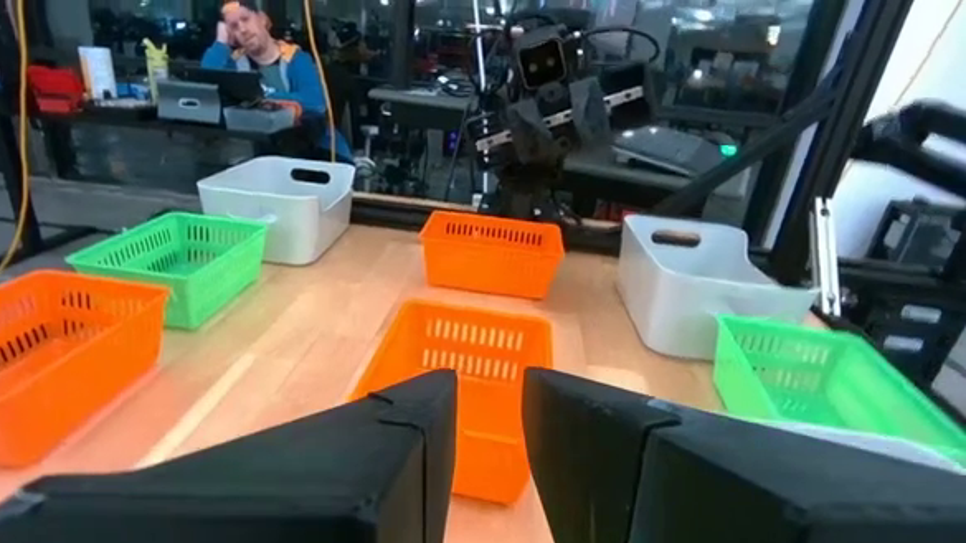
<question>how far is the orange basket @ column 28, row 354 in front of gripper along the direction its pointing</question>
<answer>0.272 m forward.</answer>
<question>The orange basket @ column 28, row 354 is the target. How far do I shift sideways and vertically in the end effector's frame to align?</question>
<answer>0.331 m to the left / 0.122 m down.</answer>
